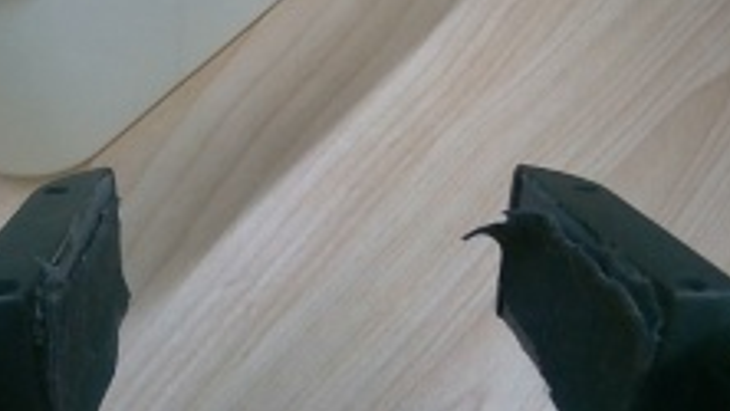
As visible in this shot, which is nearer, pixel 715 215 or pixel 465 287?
pixel 465 287

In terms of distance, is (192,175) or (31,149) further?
(192,175)

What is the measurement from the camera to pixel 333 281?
0.613 feet

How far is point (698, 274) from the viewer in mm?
79

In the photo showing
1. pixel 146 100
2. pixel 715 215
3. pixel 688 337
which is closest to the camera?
pixel 688 337

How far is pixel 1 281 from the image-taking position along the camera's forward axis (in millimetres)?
71

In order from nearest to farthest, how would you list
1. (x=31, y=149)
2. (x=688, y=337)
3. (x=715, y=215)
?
(x=688, y=337) → (x=31, y=149) → (x=715, y=215)

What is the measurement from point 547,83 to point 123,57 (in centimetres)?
13.3

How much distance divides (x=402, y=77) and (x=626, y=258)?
0.491 feet

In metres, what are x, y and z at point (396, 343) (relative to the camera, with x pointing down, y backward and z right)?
(0.035, -0.182, 0.007)

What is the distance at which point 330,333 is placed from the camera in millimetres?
180

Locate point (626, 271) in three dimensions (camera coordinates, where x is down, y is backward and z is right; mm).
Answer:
(7, -82, 28)

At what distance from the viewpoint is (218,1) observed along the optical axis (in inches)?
7.45

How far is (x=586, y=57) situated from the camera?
24.3 cm

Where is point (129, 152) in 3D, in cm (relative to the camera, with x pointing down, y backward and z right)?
(-1.5, -19.3, -6.6)

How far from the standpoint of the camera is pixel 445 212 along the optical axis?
0.670 ft

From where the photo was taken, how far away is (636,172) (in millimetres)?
224

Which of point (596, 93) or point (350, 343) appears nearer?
point (350, 343)

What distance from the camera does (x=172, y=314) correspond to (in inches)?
6.83

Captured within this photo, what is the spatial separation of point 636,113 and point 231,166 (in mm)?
127

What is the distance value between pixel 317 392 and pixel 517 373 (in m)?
0.051

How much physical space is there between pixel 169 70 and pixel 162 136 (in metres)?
0.019

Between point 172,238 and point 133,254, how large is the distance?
11 mm
